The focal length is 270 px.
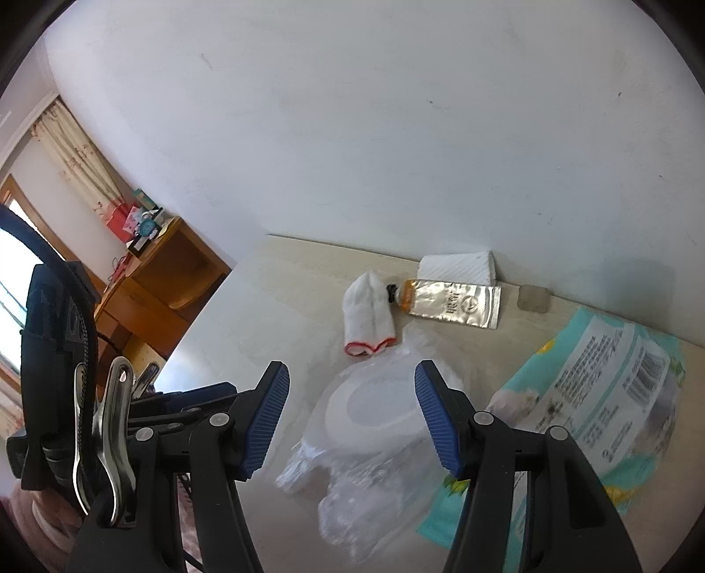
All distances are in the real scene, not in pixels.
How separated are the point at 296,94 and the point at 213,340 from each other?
0.376 meters

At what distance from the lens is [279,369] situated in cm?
10.3

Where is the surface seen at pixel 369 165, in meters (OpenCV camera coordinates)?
(0.015, -0.119, 0.229)

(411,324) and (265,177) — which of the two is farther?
(265,177)

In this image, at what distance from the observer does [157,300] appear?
1.383 metres

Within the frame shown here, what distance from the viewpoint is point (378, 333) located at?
0.800ft

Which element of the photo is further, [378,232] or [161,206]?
[161,206]

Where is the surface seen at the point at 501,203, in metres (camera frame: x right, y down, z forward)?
(0.114, -0.071, 0.178)

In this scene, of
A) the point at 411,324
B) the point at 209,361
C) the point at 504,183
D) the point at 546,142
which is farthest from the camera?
the point at 209,361

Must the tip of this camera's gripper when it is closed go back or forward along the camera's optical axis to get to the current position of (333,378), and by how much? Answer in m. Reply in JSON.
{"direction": "forward", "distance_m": 0.129}

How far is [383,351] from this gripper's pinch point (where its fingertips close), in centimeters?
11.6

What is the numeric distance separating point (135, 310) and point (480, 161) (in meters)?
2.138

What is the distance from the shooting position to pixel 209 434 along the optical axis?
0.061 m

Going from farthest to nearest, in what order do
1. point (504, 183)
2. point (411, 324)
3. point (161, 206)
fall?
point (161, 206) → point (411, 324) → point (504, 183)

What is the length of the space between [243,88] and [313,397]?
0.339m

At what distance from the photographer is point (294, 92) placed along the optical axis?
18.9 cm

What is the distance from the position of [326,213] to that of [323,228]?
0.139 ft

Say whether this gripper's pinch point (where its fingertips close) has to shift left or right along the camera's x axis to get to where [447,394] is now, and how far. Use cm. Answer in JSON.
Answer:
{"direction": "right", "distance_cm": 3.3}

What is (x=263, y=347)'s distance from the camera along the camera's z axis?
335 mm

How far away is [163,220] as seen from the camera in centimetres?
121.6

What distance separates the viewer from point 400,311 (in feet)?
0.879

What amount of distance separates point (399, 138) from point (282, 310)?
0.263 metres

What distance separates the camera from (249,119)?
25.0 centimetres

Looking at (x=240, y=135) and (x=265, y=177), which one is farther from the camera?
(x=265, y=177)

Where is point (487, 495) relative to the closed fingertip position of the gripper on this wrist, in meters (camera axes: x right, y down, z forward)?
(0.030, 0.011, -0.085)

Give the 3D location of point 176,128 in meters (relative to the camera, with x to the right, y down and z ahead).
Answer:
(-0.335, -0.314, 0.354)

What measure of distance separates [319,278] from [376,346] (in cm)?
15.6
